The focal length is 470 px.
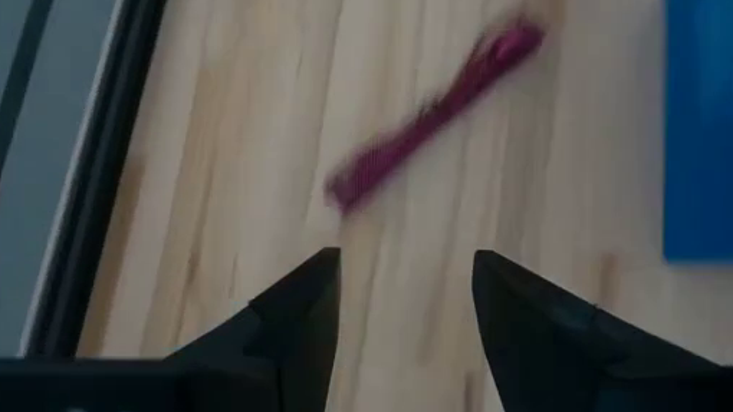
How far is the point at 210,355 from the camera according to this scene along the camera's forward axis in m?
0.061

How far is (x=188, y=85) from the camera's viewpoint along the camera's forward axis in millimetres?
322

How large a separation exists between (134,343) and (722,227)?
329 millimetres

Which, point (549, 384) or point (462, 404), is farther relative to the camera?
point (462, 404)

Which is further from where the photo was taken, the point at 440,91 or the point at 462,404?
the point at 440,91

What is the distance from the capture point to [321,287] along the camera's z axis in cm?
8.2

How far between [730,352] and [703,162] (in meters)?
0.104

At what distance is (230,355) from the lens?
0.198 ft

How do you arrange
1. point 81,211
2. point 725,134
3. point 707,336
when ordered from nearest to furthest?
point 725,134 < point 707,336 < point 81,211

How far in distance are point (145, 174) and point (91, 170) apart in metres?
0.033

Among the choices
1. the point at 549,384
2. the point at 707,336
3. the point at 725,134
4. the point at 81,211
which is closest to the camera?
the point at 549,384

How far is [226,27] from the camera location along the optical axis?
327mm

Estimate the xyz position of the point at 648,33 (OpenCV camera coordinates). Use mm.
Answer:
(176, -107, 282)

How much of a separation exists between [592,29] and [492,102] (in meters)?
0.080

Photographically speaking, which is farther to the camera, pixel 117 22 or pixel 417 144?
pixel 117 22

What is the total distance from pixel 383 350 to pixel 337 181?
0.105 meters

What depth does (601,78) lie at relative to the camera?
0.281 meters

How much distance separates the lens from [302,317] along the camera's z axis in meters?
0.070

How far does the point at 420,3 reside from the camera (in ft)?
1.011

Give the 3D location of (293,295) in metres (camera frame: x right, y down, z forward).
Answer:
(-0.012, 0.015, 0.079)

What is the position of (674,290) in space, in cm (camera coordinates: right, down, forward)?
(17.0, 4.7, 25.4)

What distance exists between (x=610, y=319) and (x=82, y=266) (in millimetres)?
311

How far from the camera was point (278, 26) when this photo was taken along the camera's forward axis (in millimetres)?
321
